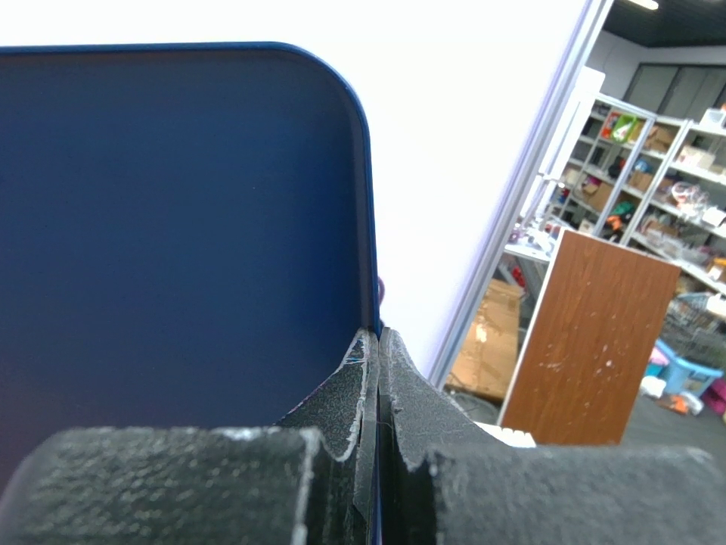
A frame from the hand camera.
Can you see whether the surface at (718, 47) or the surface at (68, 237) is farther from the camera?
The surface at (718, 47).
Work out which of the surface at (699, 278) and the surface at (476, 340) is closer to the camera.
The surface at (476, 340).
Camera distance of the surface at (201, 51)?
0.14 m.
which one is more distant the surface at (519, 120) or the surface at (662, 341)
The surface at (662, 341).
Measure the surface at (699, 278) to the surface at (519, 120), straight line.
4.46 m.
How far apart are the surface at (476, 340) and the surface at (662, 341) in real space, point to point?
1.93 m.
